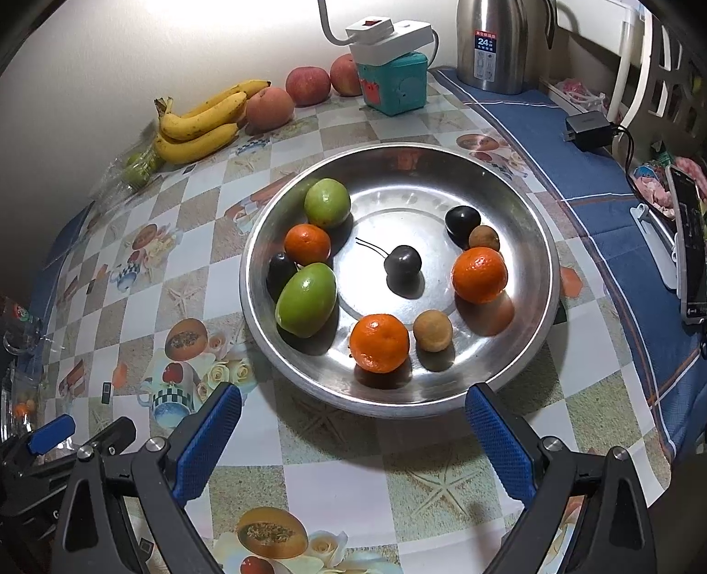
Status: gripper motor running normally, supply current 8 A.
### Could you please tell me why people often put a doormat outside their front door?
It lets people wipe their shoes so that less dirt is carried indoors.

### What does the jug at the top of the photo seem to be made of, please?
It seems to be made mostly of stainless steel.

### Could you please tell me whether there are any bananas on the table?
Yes, there are.

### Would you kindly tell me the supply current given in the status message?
8 A

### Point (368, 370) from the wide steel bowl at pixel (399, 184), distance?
~178 millimetres

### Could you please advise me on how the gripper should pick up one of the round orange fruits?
Gently, with a light, even squeeze.

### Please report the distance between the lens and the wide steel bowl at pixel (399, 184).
~257 millimetres

